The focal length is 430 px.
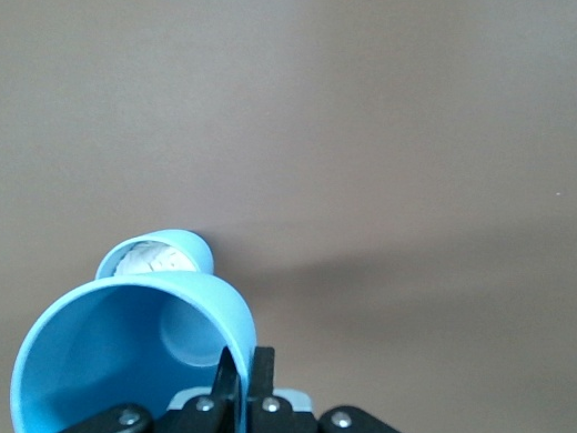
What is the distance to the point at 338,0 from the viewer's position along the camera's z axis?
0.376 metres

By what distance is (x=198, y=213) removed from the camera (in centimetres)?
39.9

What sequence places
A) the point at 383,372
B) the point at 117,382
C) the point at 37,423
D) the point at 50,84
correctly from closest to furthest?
the point at 37,423 < the point at 117,382 < the point at 50,84 < the point at 383,372

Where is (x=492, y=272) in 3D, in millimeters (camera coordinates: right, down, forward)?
(192, 53, 408)

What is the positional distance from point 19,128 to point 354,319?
0.361 metres

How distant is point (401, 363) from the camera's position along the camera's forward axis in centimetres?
41.9

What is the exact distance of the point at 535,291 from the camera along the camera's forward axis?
0.411m

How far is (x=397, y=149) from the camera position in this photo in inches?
15.46

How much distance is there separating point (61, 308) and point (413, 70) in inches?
13.61

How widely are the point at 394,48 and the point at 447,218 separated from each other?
0.529 feet

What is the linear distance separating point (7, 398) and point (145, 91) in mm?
336

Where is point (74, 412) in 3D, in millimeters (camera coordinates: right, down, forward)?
(-81, 74, 159)

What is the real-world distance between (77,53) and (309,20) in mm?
210

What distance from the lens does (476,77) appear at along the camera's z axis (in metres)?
0.385

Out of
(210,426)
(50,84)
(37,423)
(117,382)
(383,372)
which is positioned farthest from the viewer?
(383,372)

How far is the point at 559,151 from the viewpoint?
394mm

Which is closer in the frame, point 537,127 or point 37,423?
point 37,423

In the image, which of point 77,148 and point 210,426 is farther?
point 77,148

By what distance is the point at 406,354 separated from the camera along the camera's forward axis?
1.372ft

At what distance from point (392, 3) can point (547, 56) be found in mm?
146

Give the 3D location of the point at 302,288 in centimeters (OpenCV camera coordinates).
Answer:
(1.3, 6.8, 40.9)

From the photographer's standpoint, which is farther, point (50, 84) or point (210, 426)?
point (50, 84)

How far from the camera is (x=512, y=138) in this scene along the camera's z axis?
1.286 feet
